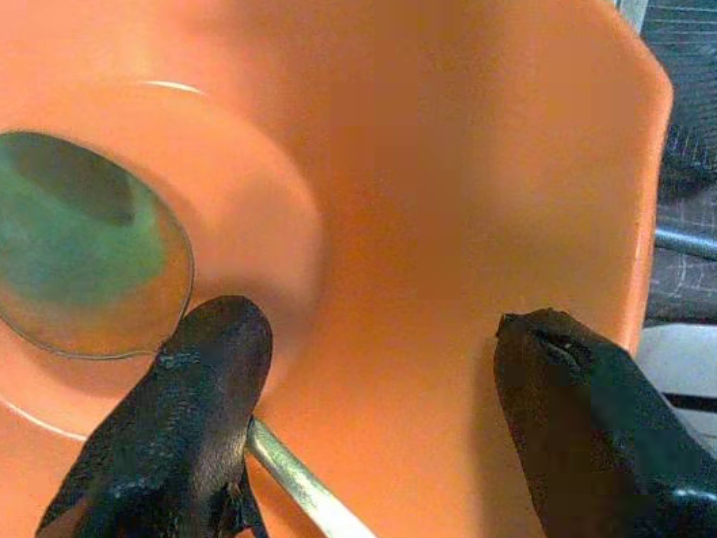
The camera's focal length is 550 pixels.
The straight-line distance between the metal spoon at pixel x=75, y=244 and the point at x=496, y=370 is 9.5 cm.
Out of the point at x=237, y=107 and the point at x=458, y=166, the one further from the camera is the point at x=237, y=107.
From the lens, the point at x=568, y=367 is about 7.6 cm away.
